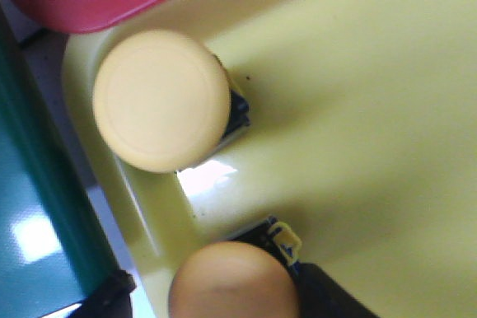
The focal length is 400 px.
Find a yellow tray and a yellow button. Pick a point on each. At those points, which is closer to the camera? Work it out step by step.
Yellow tray: pixel (357, 150), depth ~ 18.2 cm
Yellow button: pixel (161, 95), depth ~ 11.2 cm
Comparison: 11.2 < 18.2
Closer: yellow button
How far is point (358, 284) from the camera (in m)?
0.185
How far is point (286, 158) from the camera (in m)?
0.186
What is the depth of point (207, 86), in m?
0.111
